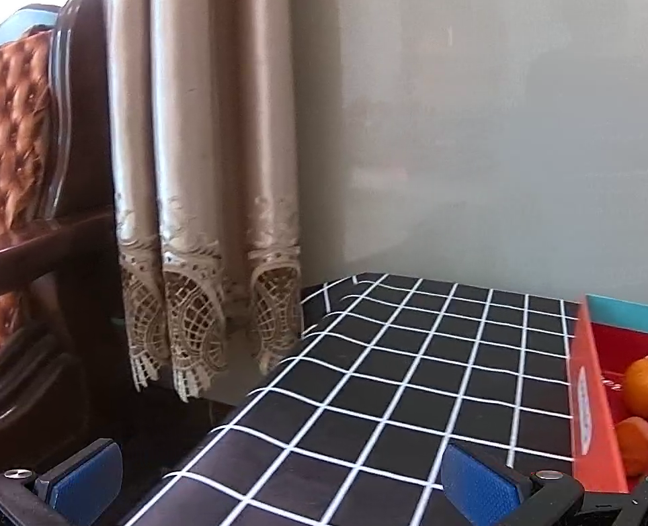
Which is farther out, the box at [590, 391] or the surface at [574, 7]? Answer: The surface at [574, 7] is further away.
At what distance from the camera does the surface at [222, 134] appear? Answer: 53.6 centimetres or so.
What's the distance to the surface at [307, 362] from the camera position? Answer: Somewhere near 35.3 centimetres.
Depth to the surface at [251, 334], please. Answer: 60.9 centimetres from the camera.
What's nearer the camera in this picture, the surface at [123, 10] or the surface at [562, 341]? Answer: The nearer one is the surface at [562, 341].
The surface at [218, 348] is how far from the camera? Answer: I'd say 55.2 centimetres.
